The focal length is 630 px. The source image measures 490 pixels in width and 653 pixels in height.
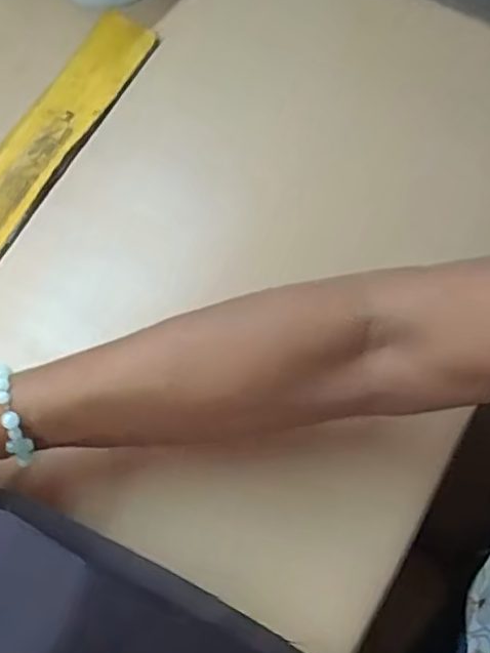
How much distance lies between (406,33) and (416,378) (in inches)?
14.49

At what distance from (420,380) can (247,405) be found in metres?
0.074

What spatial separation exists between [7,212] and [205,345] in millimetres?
203

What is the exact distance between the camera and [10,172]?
0.419 metres

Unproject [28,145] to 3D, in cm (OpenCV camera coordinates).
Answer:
(-15.0, -12.0, 43.1)

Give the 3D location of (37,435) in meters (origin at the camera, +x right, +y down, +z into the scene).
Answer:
(-0.095, 0.051, 0.274)

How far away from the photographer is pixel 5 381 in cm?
26.7

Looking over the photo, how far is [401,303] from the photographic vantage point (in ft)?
0.932

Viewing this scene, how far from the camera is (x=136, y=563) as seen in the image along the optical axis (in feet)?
0.900

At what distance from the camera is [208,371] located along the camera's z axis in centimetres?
28.1

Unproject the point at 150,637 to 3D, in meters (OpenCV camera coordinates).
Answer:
(-0.042, 0.137, 0.259)

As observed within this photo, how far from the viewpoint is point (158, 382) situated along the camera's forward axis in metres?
0.279

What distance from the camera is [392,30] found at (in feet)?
1.821

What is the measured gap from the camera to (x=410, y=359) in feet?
0.931

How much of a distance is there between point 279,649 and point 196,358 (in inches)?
5.49

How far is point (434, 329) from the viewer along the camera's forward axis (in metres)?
0.278
